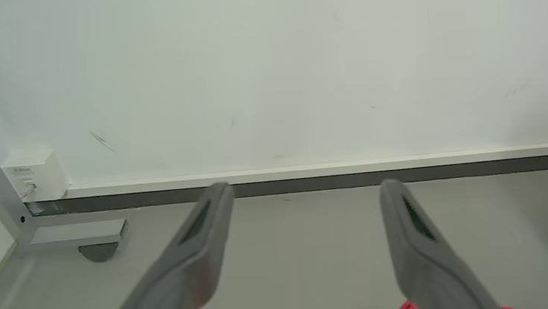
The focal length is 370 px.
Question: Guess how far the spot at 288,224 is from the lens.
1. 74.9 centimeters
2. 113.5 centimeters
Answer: 1. 74.9 centimeters

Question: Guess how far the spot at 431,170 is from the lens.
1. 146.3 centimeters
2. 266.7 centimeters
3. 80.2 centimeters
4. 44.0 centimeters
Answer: 3. 80.2 centimeters

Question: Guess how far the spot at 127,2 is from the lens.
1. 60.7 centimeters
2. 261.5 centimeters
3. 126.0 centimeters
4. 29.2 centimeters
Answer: 1. 60.7 centimeters

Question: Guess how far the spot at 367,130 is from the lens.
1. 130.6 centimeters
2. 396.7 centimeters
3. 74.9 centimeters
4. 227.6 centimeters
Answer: 3. 74.9 centimeters

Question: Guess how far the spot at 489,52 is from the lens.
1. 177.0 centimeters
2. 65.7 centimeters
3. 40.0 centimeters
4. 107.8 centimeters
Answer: 2. 65.7 centimeters

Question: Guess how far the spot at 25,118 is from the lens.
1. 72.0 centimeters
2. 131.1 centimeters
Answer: 1. 72.0 centimeters

